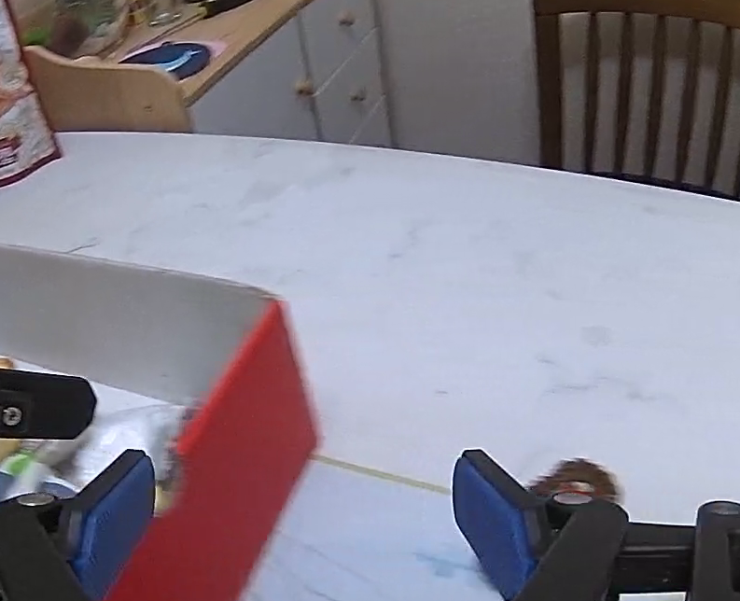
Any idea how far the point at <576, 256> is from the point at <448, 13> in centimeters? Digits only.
80.1
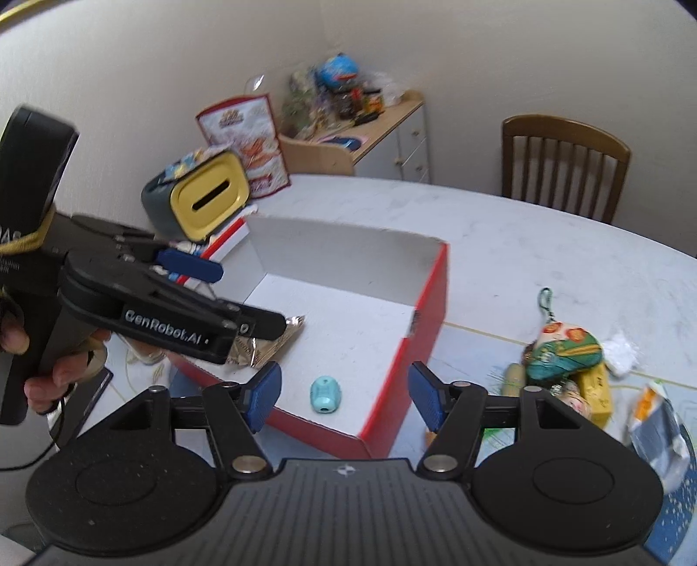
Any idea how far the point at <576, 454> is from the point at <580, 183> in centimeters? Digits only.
115.9
